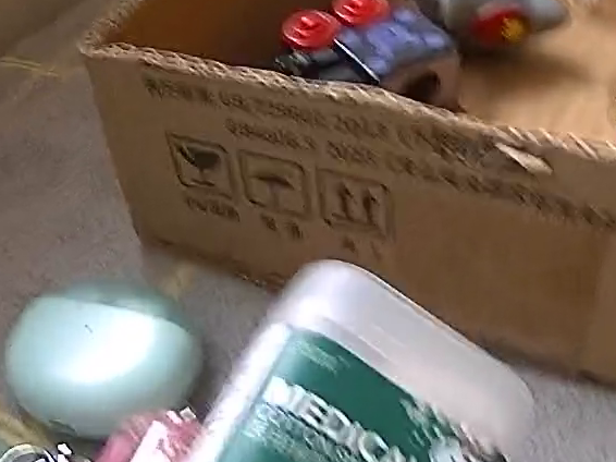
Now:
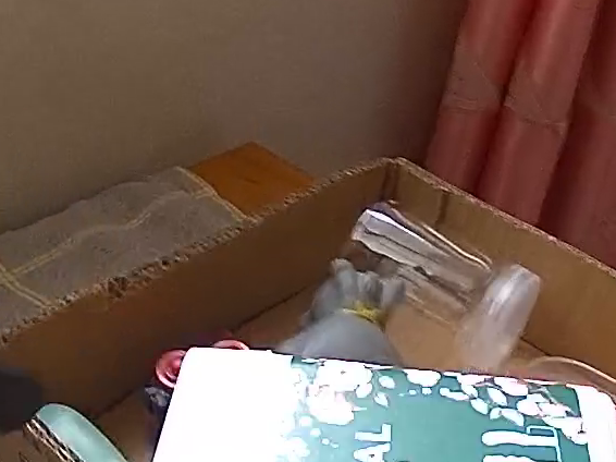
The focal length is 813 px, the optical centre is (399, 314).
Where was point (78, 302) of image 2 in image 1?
out of view
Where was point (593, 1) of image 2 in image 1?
out of view
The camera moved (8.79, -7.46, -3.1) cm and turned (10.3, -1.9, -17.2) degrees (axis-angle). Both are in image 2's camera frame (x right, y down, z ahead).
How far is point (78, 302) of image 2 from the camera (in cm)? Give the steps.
Match in image 1: out of view, so can't triangulate
Depth ≈ 29.0 cm
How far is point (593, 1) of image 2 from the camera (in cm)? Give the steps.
Match in image 1: out of view, so can't triangulate
Depth ≈ 59.2 cm
